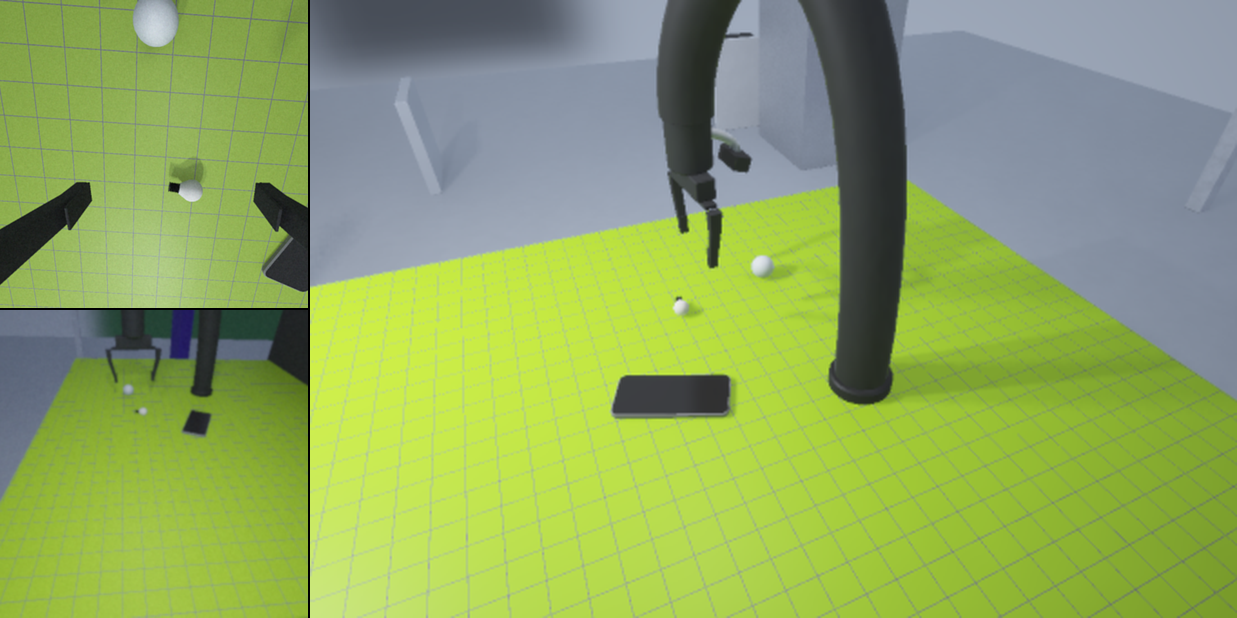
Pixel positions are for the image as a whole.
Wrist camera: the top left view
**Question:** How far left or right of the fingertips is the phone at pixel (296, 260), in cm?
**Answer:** From here, 16.5 cm right.

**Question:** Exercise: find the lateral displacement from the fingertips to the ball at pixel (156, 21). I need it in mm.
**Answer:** Around 13 mm left.

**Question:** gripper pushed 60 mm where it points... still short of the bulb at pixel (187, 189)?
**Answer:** Yep

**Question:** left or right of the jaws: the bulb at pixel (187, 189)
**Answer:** Right, I think.

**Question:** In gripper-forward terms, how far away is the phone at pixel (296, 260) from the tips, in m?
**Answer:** Roughly 0.094 m ahead of the tips.

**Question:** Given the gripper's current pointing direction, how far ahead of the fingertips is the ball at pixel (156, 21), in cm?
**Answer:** 6.1 cm in the pointing direction.

